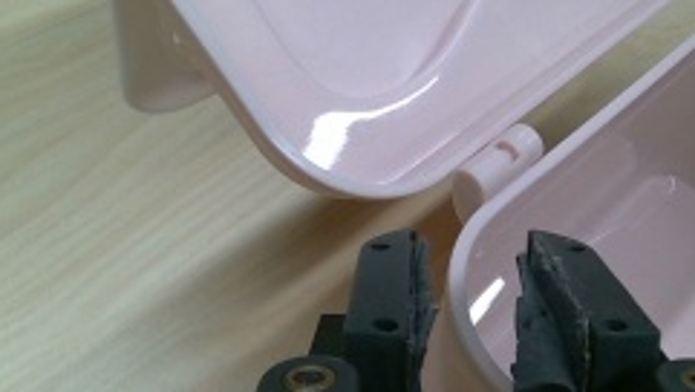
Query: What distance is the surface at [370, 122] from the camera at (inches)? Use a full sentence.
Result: From the viewpoint of this photo, the surface at [370, 122] is 6.2 in away.
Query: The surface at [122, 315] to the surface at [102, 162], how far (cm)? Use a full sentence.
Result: From the surface at [122, 315] to the surface at [102, 162] it is 7.2 cm.
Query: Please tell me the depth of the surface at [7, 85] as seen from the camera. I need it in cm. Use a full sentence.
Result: From the viewpoint of this photo, the surface at [7, 85] is 29.6 cm away.
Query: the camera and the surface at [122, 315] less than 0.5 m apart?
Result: yes
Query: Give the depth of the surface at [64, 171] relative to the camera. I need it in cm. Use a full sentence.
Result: The distance between the lens and the surface at [64, 171] is 27.2 cm.
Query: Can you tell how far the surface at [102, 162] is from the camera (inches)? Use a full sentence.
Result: The camera is separated from the surface at [102, 162] by 10.9 in.
